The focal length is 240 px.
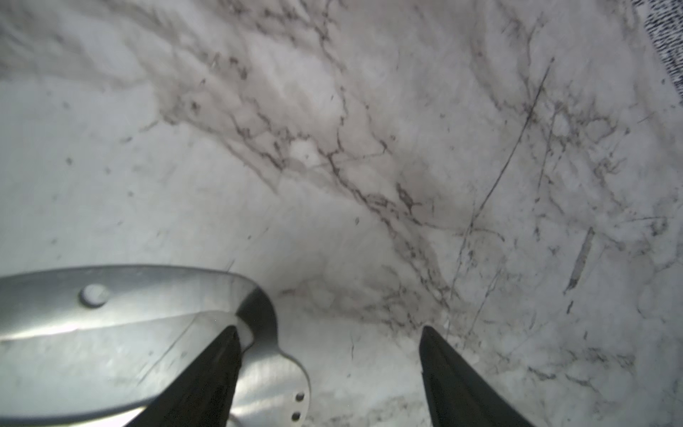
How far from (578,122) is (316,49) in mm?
170

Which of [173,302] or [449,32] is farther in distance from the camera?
[449,32]

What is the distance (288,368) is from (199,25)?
134 mm

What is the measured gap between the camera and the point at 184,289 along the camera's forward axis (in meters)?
0.092

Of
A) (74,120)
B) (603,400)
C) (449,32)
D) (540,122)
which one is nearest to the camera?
(74,120)

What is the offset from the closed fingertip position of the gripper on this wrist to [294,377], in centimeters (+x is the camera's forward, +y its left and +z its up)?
(1.4, 1.5, -2.2)

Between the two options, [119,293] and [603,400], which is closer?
[119,293]

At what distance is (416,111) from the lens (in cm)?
11.5

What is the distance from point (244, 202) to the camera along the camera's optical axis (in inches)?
3.76

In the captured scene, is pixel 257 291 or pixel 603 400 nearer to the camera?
pixel 257 291

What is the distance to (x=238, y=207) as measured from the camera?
9.5 centimetres

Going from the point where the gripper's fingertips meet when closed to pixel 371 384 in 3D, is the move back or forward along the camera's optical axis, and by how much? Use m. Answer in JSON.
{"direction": "forward", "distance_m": 0.026}

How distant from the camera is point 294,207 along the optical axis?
101 mm

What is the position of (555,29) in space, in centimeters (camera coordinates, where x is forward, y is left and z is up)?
(13.8, -13.0, 9.5)

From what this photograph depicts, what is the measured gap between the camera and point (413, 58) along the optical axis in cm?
11.2

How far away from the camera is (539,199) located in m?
0.145

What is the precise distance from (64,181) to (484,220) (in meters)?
0.182

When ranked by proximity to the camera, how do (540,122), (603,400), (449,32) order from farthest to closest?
1. (603,400)
2. (540,122)
3. (449,32)

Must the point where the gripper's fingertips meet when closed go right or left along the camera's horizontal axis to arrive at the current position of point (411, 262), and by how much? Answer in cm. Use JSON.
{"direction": "right", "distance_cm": 4.2}

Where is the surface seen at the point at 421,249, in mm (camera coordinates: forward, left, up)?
(122, -46, -21)

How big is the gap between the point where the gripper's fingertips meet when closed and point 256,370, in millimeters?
36

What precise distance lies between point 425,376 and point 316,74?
4.71 inches

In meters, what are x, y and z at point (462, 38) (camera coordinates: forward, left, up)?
(0.119, -0.066, 0.078)

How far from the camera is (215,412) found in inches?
3.09

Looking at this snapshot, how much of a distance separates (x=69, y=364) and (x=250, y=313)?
0.199 ft

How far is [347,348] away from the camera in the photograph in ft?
0.376

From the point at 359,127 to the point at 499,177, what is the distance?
88 mm
